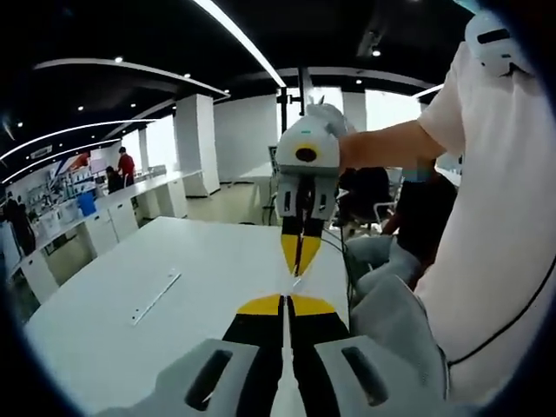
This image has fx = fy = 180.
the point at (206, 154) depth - 4123 millimetres
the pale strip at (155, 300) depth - 435 millimetres
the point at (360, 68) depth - 2618 millimetres
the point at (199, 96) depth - 3501 millimetres
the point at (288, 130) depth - 185 millimetres
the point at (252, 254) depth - 706 millimetres
